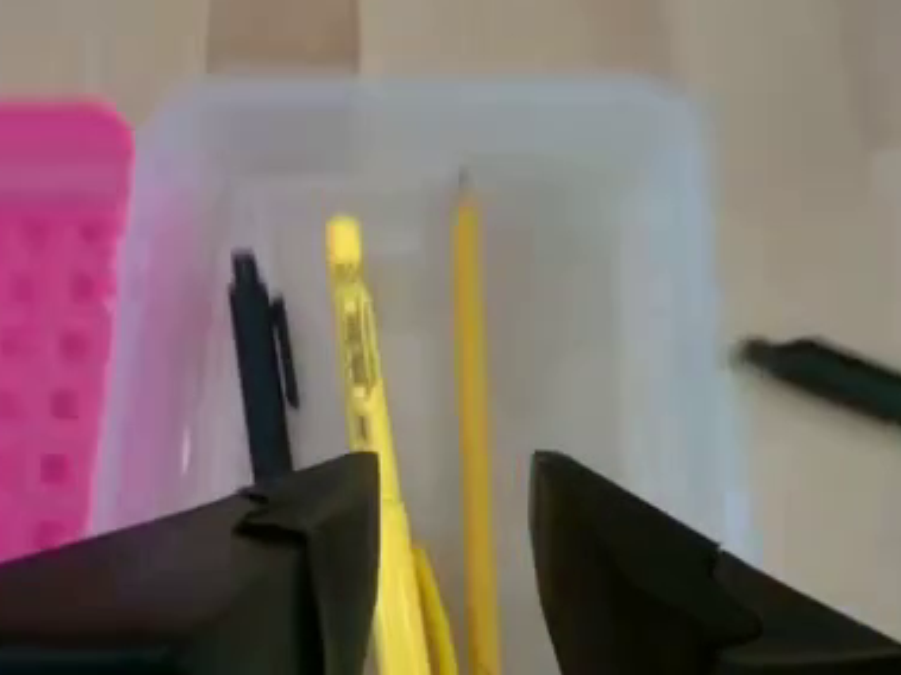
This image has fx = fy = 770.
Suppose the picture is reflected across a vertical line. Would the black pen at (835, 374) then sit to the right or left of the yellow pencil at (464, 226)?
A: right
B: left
B
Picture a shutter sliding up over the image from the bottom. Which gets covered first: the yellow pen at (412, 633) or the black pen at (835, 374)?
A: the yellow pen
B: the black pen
A
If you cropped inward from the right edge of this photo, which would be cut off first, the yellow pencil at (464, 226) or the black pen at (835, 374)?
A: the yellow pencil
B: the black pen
B
